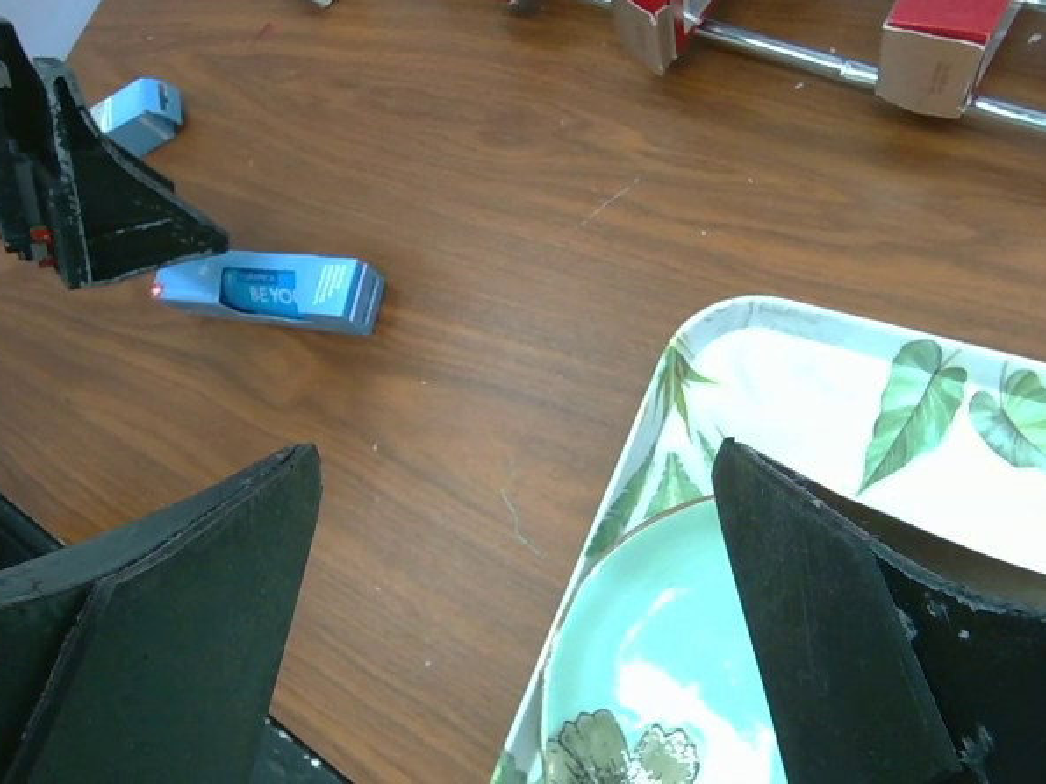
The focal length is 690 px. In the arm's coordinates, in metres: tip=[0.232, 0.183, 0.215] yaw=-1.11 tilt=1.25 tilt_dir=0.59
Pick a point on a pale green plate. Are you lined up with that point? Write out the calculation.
Pale green plate: pixel (653, 697)
Going straight down, the gripper lands at: (662, 543)
Gap right in the picture ~ -0.011 m
Gap up in the picture ~ -0.064 m
Picture right, in the arm's axes = (cos(yaw), sin(yaw)) = (cos(-1.11), sin(-1.11)) = (0.445, -0.896)
Picture up, in the arm's axes = (-sin(yaw), cos(yaw)) = (0.896, 0.445)
Move = gap right * picture right + gap up * picture up = -0.011 * (0.445, -0.896) + (-0.064) * (0.896, 0.445) = (-0.062, -0.019) m
Goal = tip + move = (0.232, 0.183) + (-0.062, -0.019) = (0.170, 0.164) m
Distance to move = sqrt((-0.062)**2 + (-0.019)**2) = 0.065 m
Lined up (within 0.02 m)? 0.065 >= 0.02, so no
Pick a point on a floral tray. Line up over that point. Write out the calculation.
Floral tray: pixel (938, 432)
Going straight down, the gripper lands at: (662, 543)
Gap right in the picture ~ 0.119 m
Gap up in the picture ~ 0.045 m
Picture right, in the arm's axes = (cos(yaw), sin(yaw)) = (cos(-1.11), sin(-1.11)) = (0.445, -0.896)
Picture up, in the arm's axes = (-sin(yaw), cos(yaw)) = (0.896, 0.445)
Move = gap right * picture right + gap up * picture up = 0.119 * (0.445, -0.896) + 0.045 * (0.896, 0.445) = (0.093, -0.087) m
Goal = tip + move = (0.232, 0.183) + (0.093, -0.087) = (0.325, 0.096) m
Distance to move = sqrt(0.093**2 + (-0.087)**2) = 0.127 m
Lined up before the move (within 0.02 m)? 0.127 >= 0.02, so no
